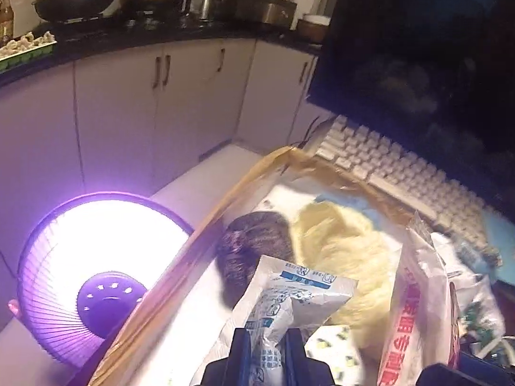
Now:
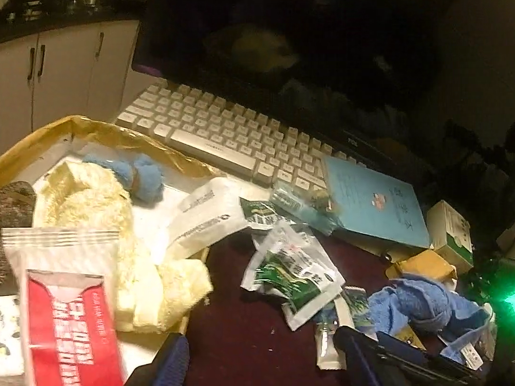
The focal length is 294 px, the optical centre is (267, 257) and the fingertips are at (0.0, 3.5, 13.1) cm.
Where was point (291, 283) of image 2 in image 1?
[478, 326]
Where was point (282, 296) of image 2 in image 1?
[474, 337]
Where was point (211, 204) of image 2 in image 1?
[437, 259]
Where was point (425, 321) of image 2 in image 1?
out of view
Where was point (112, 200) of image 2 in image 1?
[382, 249]
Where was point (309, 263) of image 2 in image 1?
[486, 309]
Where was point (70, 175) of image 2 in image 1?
[339, 218]
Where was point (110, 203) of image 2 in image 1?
[381, 251]
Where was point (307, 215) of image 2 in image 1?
[480, 268]
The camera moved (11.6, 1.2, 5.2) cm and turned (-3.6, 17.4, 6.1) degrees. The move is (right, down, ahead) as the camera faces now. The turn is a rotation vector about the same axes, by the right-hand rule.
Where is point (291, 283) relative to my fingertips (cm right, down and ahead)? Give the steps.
Match in image 1: (478, 326)
Lens distortion: too large to triangulate
Depth ≈ 23.9 cm
Right of the camera = (x - centre x) × depth / focal length = (291 - 267) × 23.9 / 294 = 2.0 cm
Down from the camera = (y - centre y) × depth / focal length = (283 - 257) × 23.9 / 294 = 2.1 cm
Offset = (right, down, depth) - fingertips = (2.0, 2.1, 23.9) - (0.0, 3.5, 13.1) = (2.0, -1.4, 10.8) cm
Between the fingers? no
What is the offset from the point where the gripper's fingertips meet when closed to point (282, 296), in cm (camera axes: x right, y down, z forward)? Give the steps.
Match in image 1: (474, 337)
Lens distortion: too large to triangulate
Depth ≈ 23.2 cm
Right of the camera = (x - centre x) × depth / focal length = (282 - 267) × 23.2 / 294 = 1.2 cm
Down from the camera = (y - centre y) × depth / focal length = (296 - 257) × 23.2 / 294 = 3.1 cm
Offset = (right, down, depth) - fingertips = (1.2, 3.1, 23.2) - (0.0, 3.5, 13.1) = (1.2, -0.4, 10.1) cm
Between the fingers? no
